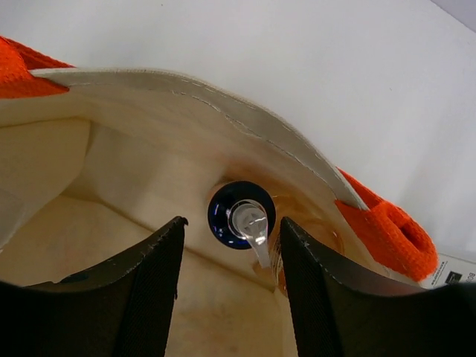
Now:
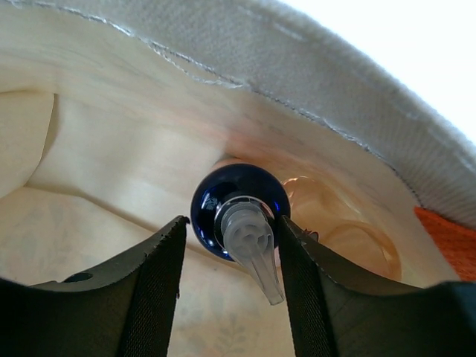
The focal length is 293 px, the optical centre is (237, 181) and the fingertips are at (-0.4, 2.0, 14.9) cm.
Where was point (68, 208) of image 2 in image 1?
[92, 214]
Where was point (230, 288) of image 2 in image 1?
[220, 284]
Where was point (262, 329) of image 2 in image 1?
[246, 316]
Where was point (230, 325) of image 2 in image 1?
[221, 312]
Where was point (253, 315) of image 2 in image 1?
[239, 306]
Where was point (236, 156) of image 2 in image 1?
[232, 178]
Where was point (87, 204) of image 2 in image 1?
[107, 211]
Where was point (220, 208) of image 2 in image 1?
[230, 210]
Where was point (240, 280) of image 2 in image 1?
[229, 278]
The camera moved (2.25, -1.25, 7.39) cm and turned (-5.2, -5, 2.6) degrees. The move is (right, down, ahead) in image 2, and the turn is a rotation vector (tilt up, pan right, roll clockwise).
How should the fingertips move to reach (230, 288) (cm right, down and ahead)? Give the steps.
Match in image 1: (220, 284)
Lens distortion: small
Without the rotation = (220, 284) rotated by (5.2, 5, -2.6) degrees = (250, 255)
Parallax in y = 255 - 288 = -33 px
Pixels from centre = 255 - 181 = 74 px
Depth = (focal length * move down - pixels from centre * move ahead) / parallax = (293 * (-1.25) - 74 * 7.39) / (-33) = (-366.25 - 546.86) / (-33) = -913.11 / (-33) = 27.7 cm
Right of the camera: about -0.7 cm
Down from the camera: about 10.3 cm
Offset = (right, down, depth) - fingertips = (-0.7, 10.3, 27.7) - (-0.4, 2.0, 14.9) = (-0.3, 8.3, 12.8) cm
Is that point where the fingertips would close? no
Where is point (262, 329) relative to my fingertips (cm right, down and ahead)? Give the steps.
Match in image 1: (246, 316)
Lens distortion: small
Without the rotation = (246, 316) rotated by (5.2, 5, -2.6) degrees = (276, 285)
Parallax in y = 285 - 329 = -44 px
Pixels from centre = 285 - 181 = 104 px
Depth = (focal length * move down - pixels from centre * move ahead) / parallax = (293 * (-1.25) - 104 * 7.39) / (-44) = (-366.25 - 768.56) / (-44) = -1134.81 / (-44) = 25.8 cm
Right of the camera = (x - centre x) * depth / focal length = (262 - 237) * 25.8 / 293 = 2.2 cm
Down from the camera = (y - centre y) * depth / focal length = (329 - 181) * 25.8 / 293 = 13.0 cm
Offset = (right, down, depth) - fingertips = (2.2, 13.0, 25.8) - (-0.4, 2.0, 14.9) = (2.6, 11.0, 10.9) cm
Is that point where the fingertips would close? no
